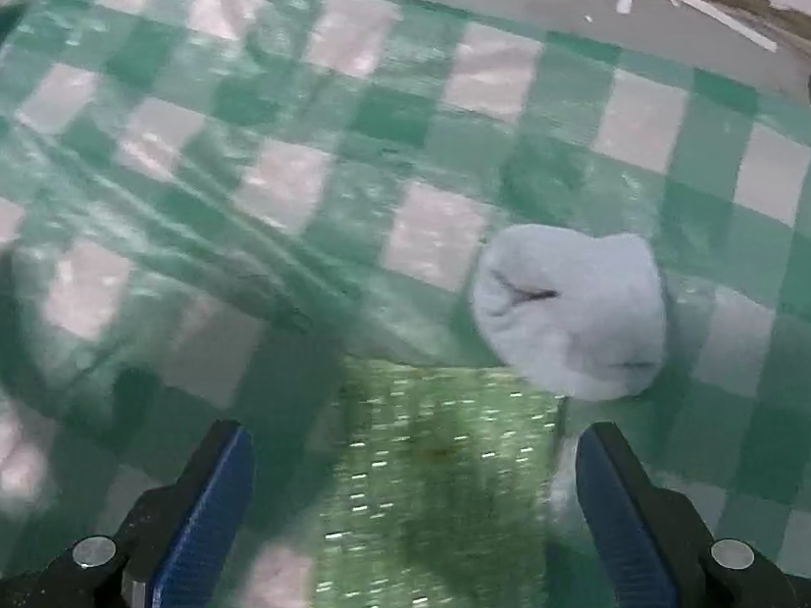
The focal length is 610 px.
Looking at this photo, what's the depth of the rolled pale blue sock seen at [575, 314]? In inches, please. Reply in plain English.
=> In this image, the depth of the rolled pale blue sock seen at [575, 314] is roughly 6.4in.
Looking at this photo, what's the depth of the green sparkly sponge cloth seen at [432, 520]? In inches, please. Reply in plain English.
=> In this image, the depth of the green sparkly sponge cloth seen at [432, 520] is roughly 7.4in.
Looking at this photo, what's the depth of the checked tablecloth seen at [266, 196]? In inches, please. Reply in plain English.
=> In this image, the depth of the checked tablecloth seen at [266, 196] is roughly 8.6in.
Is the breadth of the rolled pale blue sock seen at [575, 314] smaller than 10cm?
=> Yep.
